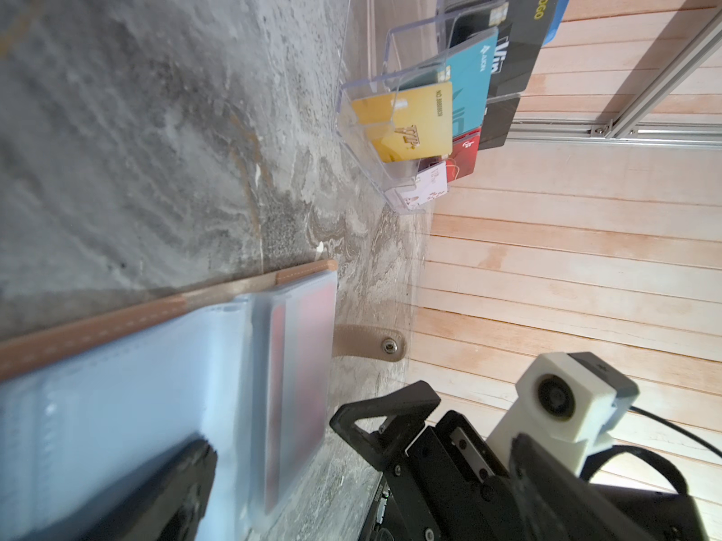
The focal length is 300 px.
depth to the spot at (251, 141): 10.4 centimeters.
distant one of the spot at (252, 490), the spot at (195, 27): The spot at (252, 490).
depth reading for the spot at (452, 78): 16.9 centimeters.
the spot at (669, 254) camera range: 69.7 centimeters.
